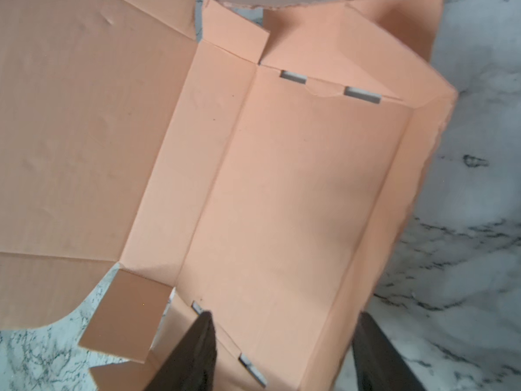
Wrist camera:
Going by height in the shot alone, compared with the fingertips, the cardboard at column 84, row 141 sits higher.
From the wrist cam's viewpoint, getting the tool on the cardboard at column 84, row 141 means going up.
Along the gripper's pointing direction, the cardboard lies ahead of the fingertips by 6.0 cm.
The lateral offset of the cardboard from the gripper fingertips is 9.3 cm left.
